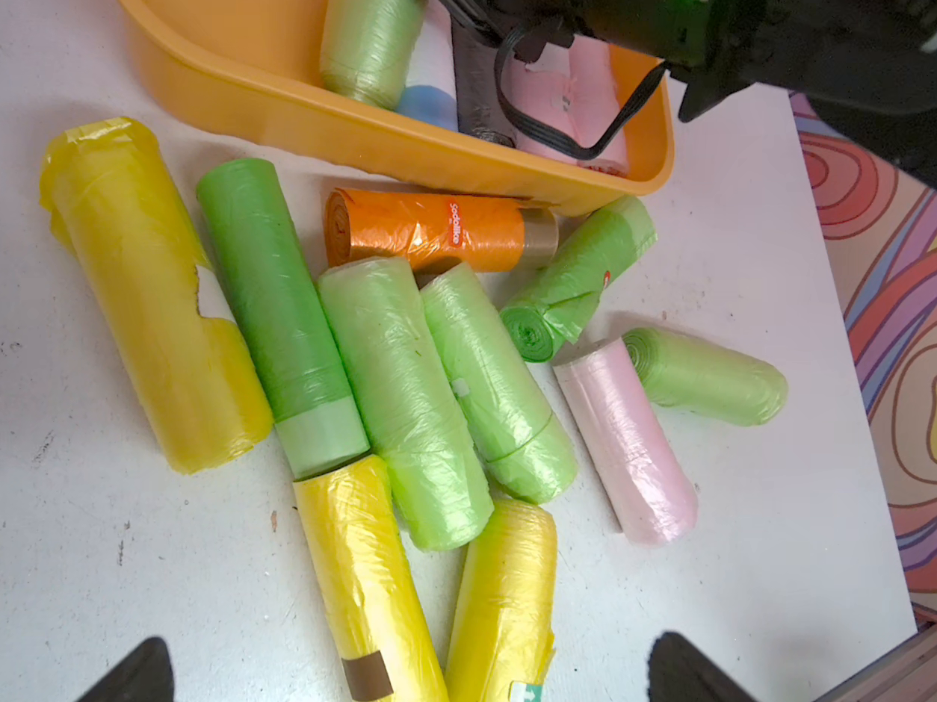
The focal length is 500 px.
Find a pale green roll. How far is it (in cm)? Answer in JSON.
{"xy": [520, 439], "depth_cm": 28.2}
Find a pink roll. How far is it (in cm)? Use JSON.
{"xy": [645, 482], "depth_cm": 32.4}
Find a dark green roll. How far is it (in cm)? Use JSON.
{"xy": [266, 277], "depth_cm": 24.0}
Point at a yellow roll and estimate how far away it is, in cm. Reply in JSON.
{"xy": [122, 225], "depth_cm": 20.8}
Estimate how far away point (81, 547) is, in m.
0.22
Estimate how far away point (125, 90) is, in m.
0.26
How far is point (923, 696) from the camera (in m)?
0.51
